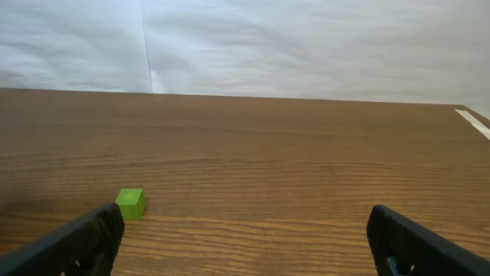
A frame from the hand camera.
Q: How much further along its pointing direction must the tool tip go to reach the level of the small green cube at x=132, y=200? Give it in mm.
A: 155 mm.
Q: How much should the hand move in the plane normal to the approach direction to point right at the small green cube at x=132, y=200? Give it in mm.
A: Left: 138 mm; down: 132 mm.
